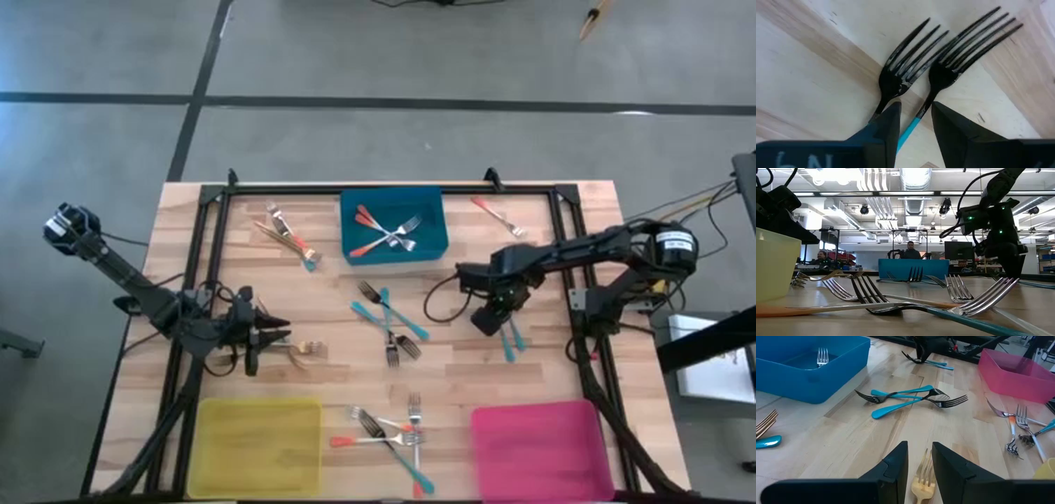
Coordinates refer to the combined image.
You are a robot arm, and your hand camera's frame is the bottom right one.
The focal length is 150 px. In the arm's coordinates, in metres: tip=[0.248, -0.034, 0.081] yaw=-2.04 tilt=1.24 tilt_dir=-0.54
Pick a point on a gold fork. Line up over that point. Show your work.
Gold fork: pixel (923, 479)
Going straight down, the gripper lands at: (899, 502)
Offset right in the image ≈ 0.029 m
Offset up in the image ≈ 0.028 m
Image right, in the arm's axes = (cos(yaw), sin(yaw)) = (cos(-2.04), sin(-2.04)) = (-0.452, -0.892)
Image up, in the arm's axes = (-sin(yaw), cos(yaw)) = (0.892, -0.452)
Move = offset right × image right + offset up × image up = 0.029 × (-0.452, -0.892) + 0.028 × (0.892, -0.452) = (0.012, -0.039) m
Target = tip + move = (0.248, -0.034) + (0.012, -0.039) = (0.260, -0.073) m
Distance to move = √(0.012² + (-0.039)²) = 0.041 m
Lined up already (within 0.02 m)? 0.041 ≥ 0.02, so no
